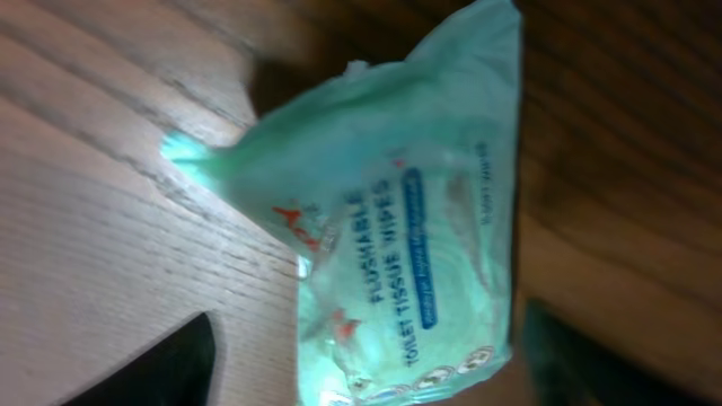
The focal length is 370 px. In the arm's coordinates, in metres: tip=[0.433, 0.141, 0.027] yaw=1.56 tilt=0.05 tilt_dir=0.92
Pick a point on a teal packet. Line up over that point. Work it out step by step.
Teal packet: pixel (369, 170)
Spot straight below the gripper: (356, 335)
Gap right in the image ≈ 0.003 m
Gap up in the image ≈ 0.045 m
Image right, in the arm's axes = (cos(yaw), sin(yaw)) = (cos(1.56), sin(1.56)) = (0.011, 1.000)
Image up, in the arm's axes = (-sin(yaw), cos(yaw)) = (-1.000, 0.011)
Move = gap right × image right + gap up × image up = 0.003 × (0.011, 1.000) + 0.045 × (-1.000, 0.011) = (-0.045, 0.003) m
Goal = tip + move = (0.433, 0.141) + (-0.045, 0.003) = (0.388, 0.144) m
Length of the move = √((-0.045)² + 0.003²) = 0.045 m
Lined up before the move (within 0.02 m)? 0.045 ≥ 0.02, so no
